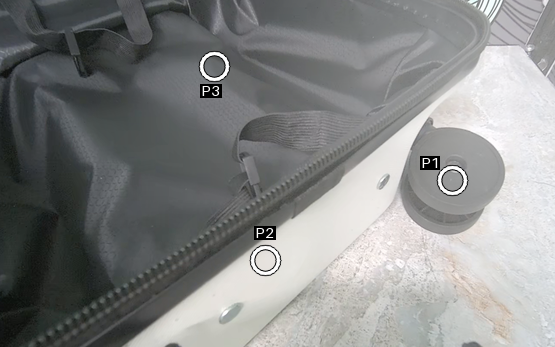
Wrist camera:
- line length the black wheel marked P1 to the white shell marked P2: 0.13 metres
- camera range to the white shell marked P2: 0.13 metres
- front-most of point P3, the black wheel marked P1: The black wheel marked P1
